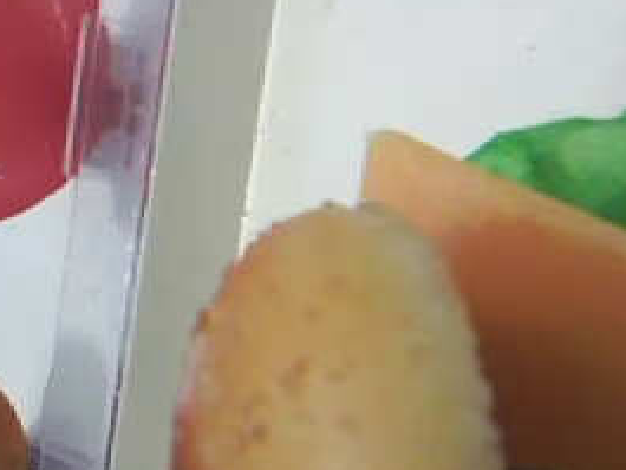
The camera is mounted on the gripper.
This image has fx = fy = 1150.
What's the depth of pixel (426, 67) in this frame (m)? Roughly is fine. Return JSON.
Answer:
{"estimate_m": 0.25}
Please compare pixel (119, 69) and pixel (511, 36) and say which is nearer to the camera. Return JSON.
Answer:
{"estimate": "pixel (511, 36)"}
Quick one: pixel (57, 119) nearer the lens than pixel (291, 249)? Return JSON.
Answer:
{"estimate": false}
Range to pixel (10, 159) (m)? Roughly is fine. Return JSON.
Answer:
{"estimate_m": 0.28}
